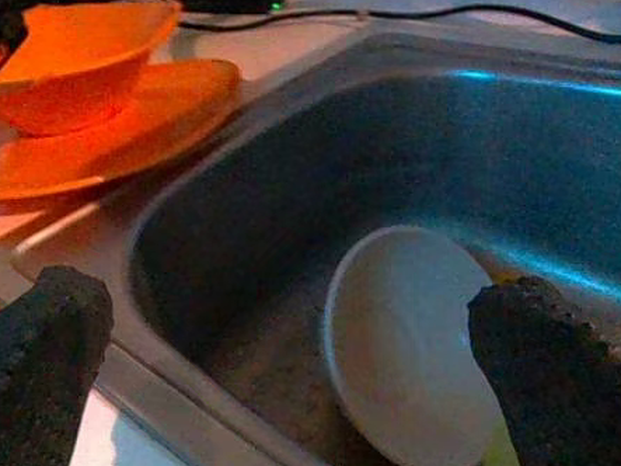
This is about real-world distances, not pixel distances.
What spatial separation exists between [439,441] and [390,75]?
11.19 inches

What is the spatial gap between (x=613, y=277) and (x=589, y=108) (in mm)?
138

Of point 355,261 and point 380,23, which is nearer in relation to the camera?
point 355,261

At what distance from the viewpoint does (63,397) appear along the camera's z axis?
0.257ft

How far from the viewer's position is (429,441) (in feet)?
1.224

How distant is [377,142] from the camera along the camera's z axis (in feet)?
1.591

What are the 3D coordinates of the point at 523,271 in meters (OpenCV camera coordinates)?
(0.181, 0.033, 0.497)

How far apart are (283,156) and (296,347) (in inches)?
5.98

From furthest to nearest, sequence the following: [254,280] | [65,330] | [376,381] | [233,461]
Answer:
[254,280], [376,381], [233,461], [65,330]

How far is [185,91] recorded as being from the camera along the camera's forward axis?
433mm

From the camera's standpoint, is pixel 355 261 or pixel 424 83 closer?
pixel 355 261

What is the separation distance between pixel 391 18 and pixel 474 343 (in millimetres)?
518

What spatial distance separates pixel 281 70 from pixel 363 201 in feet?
0.443

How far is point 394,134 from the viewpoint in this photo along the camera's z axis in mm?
486

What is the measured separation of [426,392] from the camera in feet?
1.284

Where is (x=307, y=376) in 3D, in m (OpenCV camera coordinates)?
(-0.002, 0.112, 0.436)

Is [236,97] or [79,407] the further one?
[236,97]

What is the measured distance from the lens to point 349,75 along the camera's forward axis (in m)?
0.475

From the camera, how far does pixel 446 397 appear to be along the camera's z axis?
0.393m

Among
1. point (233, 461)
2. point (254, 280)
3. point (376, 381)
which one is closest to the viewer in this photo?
point (233, 461)

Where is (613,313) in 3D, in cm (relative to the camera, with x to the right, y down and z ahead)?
(23.7, 6.4, 46.3)

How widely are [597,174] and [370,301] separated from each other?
0.204 m

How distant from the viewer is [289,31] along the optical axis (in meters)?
0.570
